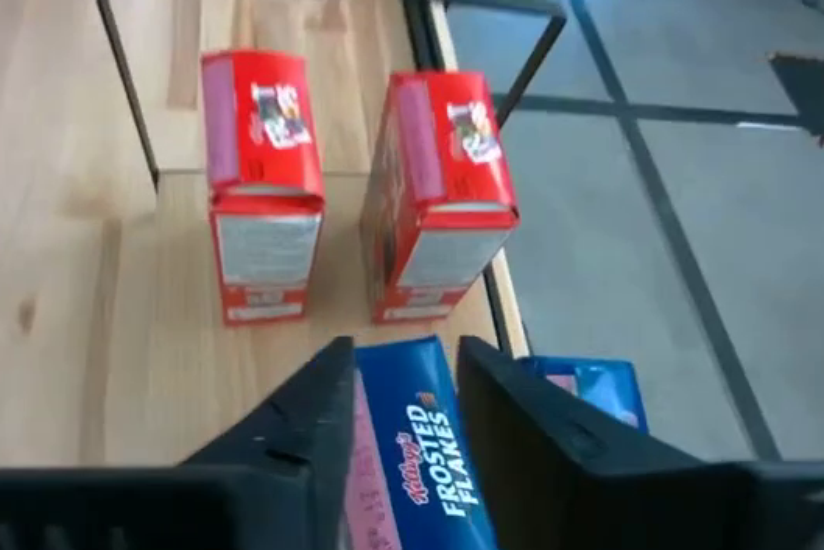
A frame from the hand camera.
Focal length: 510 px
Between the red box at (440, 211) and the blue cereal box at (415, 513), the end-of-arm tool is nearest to the blue cereal box.
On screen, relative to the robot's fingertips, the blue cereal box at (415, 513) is lower.
